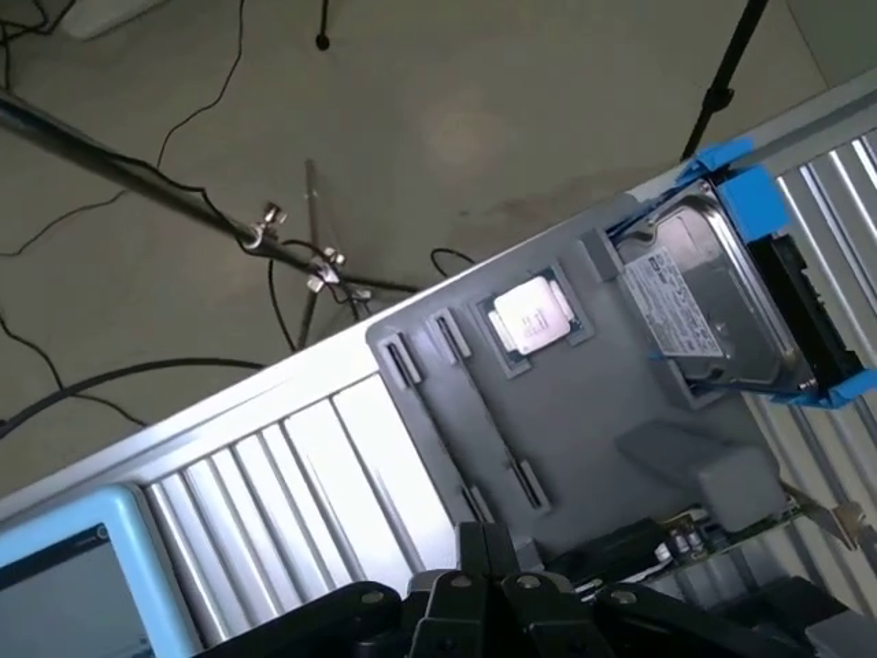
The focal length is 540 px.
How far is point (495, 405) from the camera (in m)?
0.359
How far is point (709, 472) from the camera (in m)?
0.223
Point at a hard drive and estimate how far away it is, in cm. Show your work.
Position in the image: (705, 305)
Opposite edges: (654, 211), (750, 388)
Span in pixels = sqrt((750 - 654)^2 + (388 - 211)^2) = 201 px
Physical span ≈ 9.6 cm
Distance from the camera = focal length * physical span / span in pixels = 540 * 9.6 / 201 = 25.8 cm
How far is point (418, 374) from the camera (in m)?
0.347
